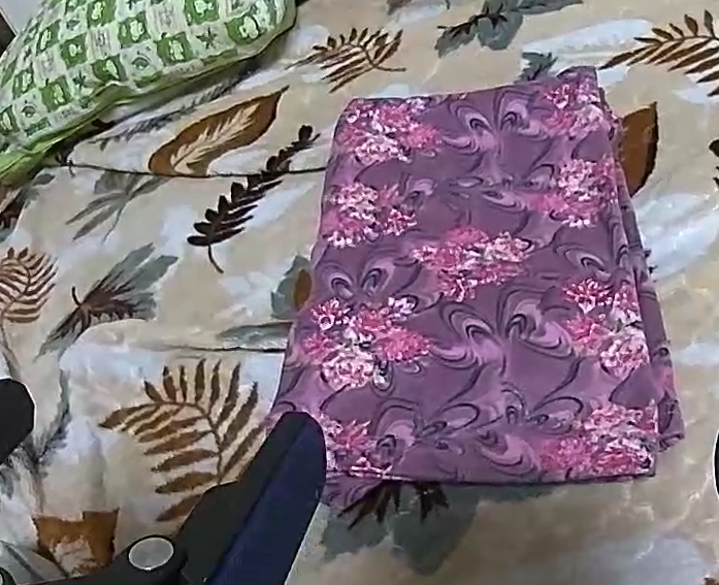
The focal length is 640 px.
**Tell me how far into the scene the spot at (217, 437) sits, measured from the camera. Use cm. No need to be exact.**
About 41 cm

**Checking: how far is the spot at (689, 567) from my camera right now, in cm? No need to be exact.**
About 25 cm

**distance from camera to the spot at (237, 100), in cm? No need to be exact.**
About 70 cm

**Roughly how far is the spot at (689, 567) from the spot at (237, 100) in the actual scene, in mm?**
About 637 mm

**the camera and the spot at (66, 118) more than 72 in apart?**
No

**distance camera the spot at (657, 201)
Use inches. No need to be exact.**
About 15 in

